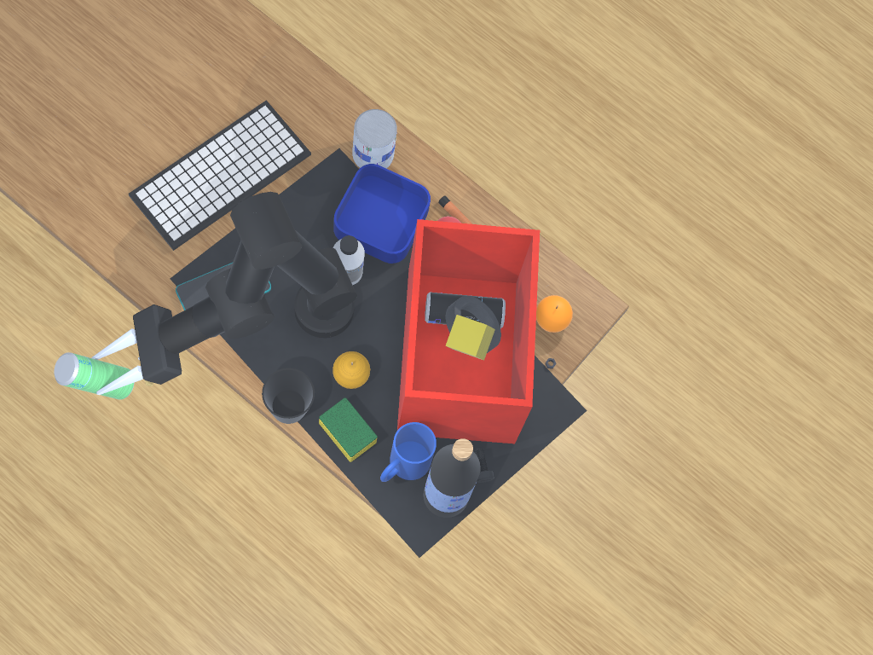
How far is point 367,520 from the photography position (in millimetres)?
3604

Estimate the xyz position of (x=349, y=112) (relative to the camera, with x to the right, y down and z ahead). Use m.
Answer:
(-0.157, -0.388, 2.931)

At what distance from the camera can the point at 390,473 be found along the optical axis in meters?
2.683

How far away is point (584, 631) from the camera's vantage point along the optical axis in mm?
3561

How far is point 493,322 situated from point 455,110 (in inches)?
52.14

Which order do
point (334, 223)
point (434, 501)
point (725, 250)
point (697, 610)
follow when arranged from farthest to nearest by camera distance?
1. point (725, 250)
2. point (697, 610)
3. point (334, 223)
4. point (434, 501)

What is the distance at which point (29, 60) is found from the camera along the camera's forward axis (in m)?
2.914

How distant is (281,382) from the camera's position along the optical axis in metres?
2.715

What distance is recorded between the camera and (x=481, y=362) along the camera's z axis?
109.83 inches

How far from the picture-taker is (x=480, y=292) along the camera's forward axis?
111.49 inches

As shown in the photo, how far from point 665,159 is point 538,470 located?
2.782 ft

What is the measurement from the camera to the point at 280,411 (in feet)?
8.961

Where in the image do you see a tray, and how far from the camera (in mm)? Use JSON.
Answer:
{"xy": [382, 212], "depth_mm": 2867}

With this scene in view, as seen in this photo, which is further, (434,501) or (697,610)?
(697,610)

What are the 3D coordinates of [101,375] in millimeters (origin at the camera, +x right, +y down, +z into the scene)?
(-532, 76, 2579)

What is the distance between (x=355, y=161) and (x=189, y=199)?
0.300 metres

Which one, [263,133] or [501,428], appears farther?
[263,133]

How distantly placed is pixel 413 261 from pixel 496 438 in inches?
13.05

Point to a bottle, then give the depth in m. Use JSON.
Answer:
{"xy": [351, 257], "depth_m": 2.723}
